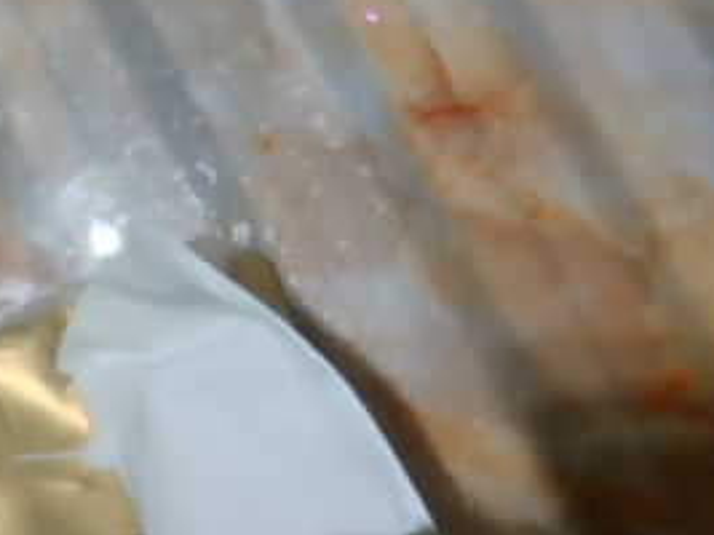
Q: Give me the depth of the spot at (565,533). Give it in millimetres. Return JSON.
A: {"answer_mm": 310}
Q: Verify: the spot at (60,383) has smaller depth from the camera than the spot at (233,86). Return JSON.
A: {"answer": true}
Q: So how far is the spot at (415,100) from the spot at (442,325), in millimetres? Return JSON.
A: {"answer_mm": 59}
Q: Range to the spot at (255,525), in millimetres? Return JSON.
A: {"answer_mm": 239}
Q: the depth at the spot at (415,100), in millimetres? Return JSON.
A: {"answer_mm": 316}
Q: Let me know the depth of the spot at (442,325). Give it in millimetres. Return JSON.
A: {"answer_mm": 313}
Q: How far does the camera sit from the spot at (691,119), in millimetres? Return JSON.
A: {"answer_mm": 319}
